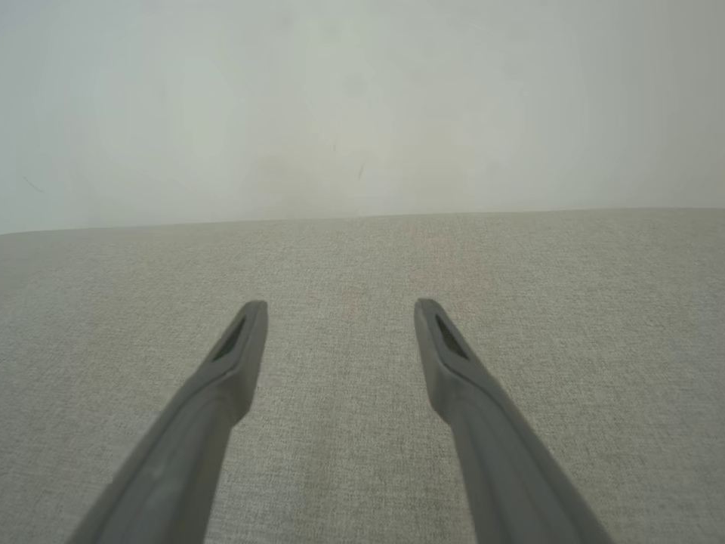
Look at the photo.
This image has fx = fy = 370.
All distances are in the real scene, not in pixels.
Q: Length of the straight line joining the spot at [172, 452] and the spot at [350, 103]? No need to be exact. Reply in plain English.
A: Straight-line distance, the spot at [172, 452] to the spot at [350, 103]: 46 cm.
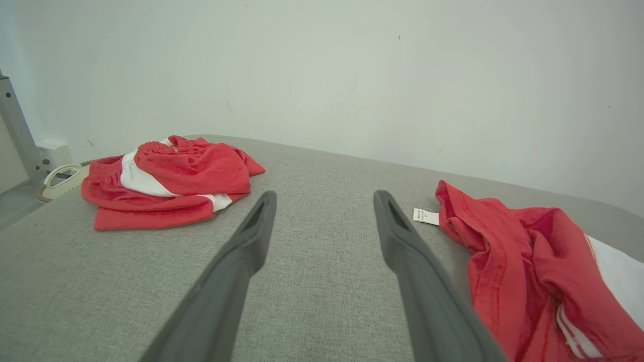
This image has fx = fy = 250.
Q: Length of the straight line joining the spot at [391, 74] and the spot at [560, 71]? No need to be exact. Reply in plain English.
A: Straight-line distance, the spot at [391, 74] to the spot at [560, 71]: 39 cm.
